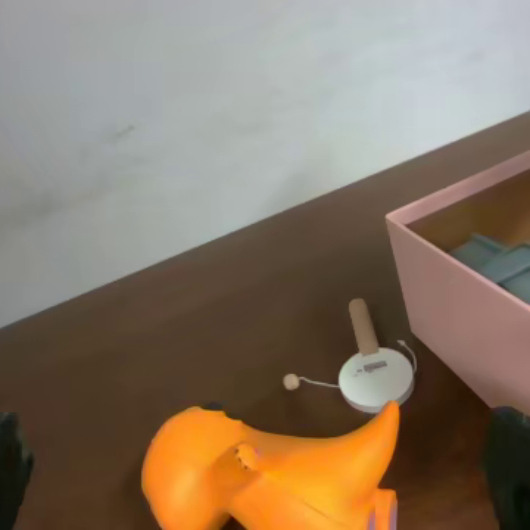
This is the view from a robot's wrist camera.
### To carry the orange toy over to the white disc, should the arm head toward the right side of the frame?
yes

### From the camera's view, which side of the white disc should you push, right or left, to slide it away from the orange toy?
left

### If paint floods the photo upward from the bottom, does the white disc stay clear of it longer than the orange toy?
yes

